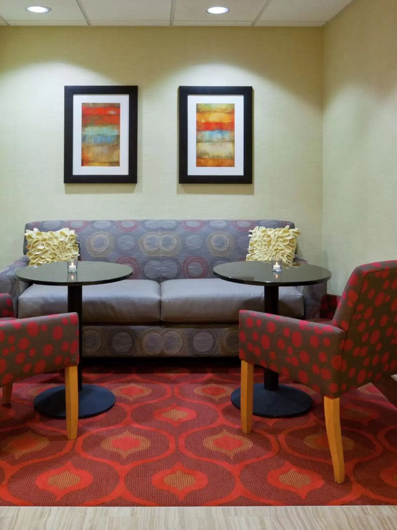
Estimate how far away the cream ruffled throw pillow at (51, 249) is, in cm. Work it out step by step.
Opposite edges: (26, 247), (79, 247)
Real size ≈ 38.7 cm
Apparent size = 79 − 26 = 53 px
Focal length ≈ 570 px
Distance = focal length × real size ÷ apparent size = 570 × 38.7 ÷ 53 = 416.2 cm
